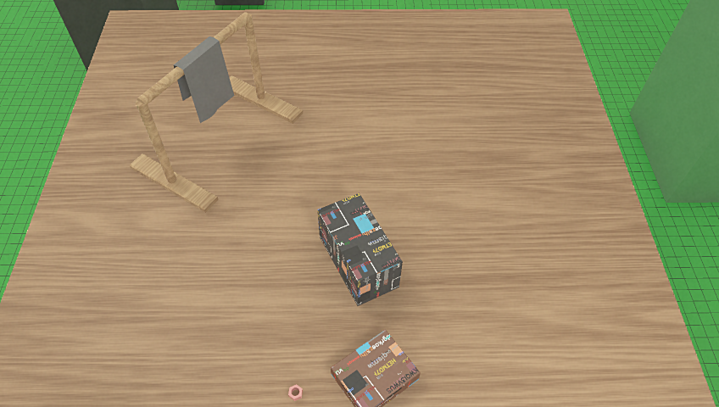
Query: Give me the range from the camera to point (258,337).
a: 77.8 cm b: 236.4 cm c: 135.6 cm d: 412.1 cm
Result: a: 77.8 cm
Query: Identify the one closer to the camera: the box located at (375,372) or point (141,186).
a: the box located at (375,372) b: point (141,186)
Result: a: the box located at (375,372)
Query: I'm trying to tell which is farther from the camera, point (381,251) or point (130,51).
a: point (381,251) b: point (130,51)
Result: b: point (130,51)
